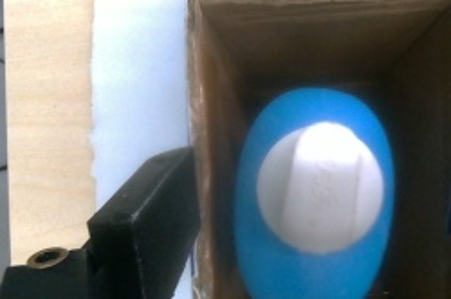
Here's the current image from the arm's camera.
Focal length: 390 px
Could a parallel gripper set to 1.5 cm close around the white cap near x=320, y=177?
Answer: No
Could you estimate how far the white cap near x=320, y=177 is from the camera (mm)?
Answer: 92
